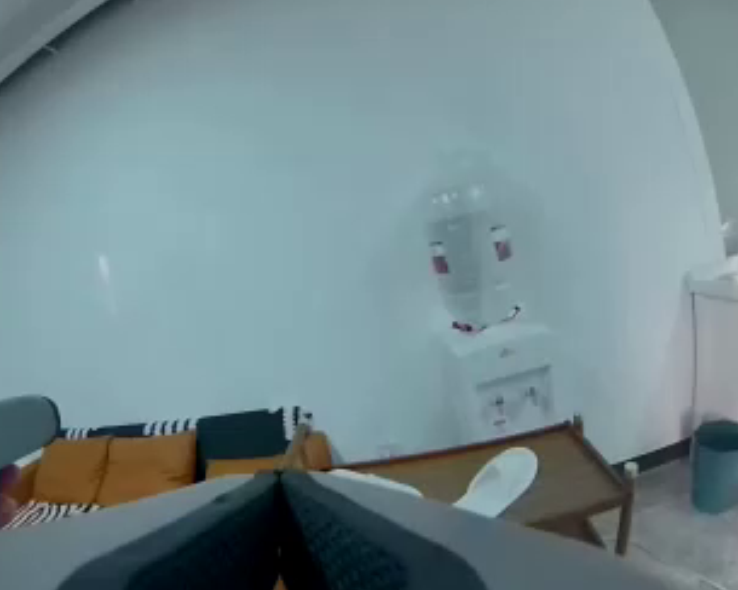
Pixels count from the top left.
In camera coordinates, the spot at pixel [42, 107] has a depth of 1.35 m.
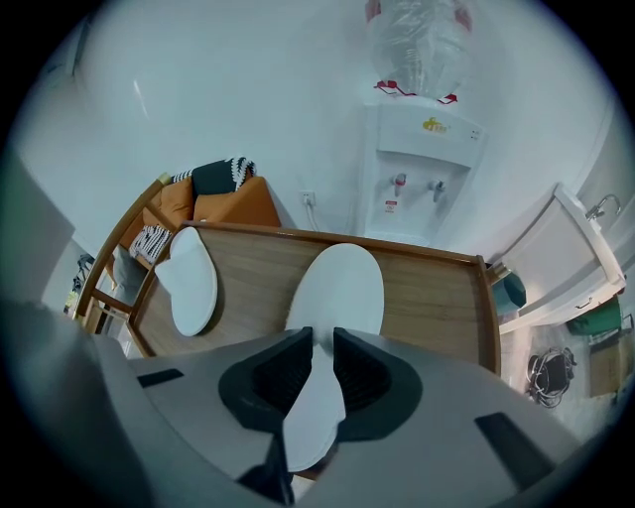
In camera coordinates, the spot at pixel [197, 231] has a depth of 0.29 m.
